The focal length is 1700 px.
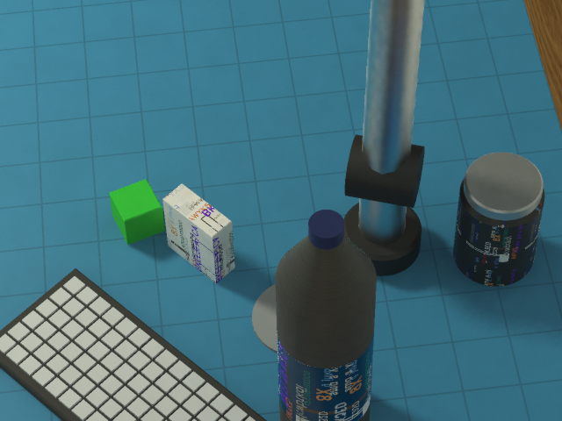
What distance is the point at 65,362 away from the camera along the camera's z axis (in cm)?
167.7

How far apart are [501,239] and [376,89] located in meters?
0.217

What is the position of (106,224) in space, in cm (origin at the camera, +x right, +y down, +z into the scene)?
(-18.5, 1.4, 180.1)

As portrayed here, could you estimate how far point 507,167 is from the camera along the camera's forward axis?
167.6 centimetres

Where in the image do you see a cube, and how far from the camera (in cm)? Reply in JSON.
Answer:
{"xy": [137, 211], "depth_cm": 175.6}

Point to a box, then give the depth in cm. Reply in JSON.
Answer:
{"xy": [199, 233], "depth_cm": 170.3}

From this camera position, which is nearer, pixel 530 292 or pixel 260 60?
pixel 530 292

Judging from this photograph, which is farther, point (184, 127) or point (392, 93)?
point (184, 127)

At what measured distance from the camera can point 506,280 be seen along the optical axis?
5.673 feet

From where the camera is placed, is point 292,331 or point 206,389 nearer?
point 292,331

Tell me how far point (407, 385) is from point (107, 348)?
11.78 inches

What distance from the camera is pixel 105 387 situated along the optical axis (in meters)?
1.659

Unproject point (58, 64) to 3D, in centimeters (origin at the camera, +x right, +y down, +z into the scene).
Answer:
(-25.5, -16.7, 194.0)

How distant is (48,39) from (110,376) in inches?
18.92

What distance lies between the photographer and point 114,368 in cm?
167.2

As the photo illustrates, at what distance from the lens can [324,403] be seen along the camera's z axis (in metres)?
1.553

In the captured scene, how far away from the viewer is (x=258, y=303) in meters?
1.732

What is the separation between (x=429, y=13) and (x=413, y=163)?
0.386 m

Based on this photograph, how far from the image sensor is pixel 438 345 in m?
1.702
